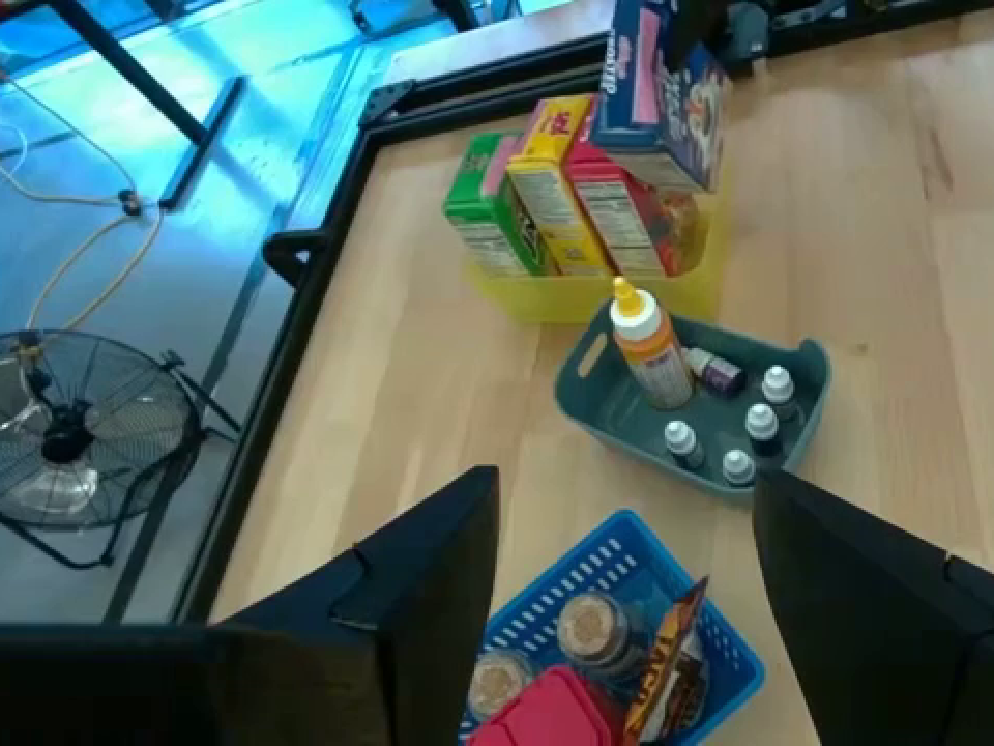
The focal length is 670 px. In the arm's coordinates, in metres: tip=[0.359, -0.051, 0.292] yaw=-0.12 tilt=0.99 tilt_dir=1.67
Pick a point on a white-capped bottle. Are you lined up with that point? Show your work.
White-capped bottle: pixel (678, 436)
Spot straight below the gripper: (774, 732)
Gap right in the picture ~ -0.026 m
Gap up in the picture ~ 0.153 m
Picture right, in the arm's axes = (cos(yaw), sin(yaw)) = (cos(-0.12), sin(-0.12)) = (0.993, -0.120)
Picture up, in the arm's axes = (-sin(yaw), cos(yaw)) = (0.120, 0.993)
Move = gap right * picture right + gap up * picture up = -0.026 * (0.993, -0.120) + 0.153 * (0.120, 0.993) = (-0.007, 0.155) m
Goal = tip + move = (0.359, -0.051) + (-0.007, 0.155) = (0.352, 0.104) m
Distance to move = sqrt((-0.007)**2 + 0.155**2) = 0.155 m
Lined up (within 0.02 m)? 0.155 >= 0.02, so no
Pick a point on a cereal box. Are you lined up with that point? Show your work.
Cereal box: pixel (485, 214)
Spot straight below the gripper: (774, 732)
Gap right in the picture ~ -0.127 m
Gap up in the picture ~ 0.301 m
Picture right, in the arm's axes = (cos(yaw), sin(yaw)) = (cos(-0.12), sin(-0.12)) = (0.993, -0.120)
Picture up, in the arm's axes = (-sin(yaw), cos(yaw)) = (0.120, 0.993)
Move = gap right * picture right + gap up * picture up = -0.127 * (0.993, -0.120) + 0.301 * (0.120, 0.993) = (-0.090, 0.314) m
Goal = tip + move = (0.359, -0.051) + (-0.090, 0.314) = (0.269, 0.263) m
Distance to move = sqrt((-0.090)**2 + 0.314**2) = 0.327 m
Lined up (within 0.02 m)? 0.327 >= 0.02, so no
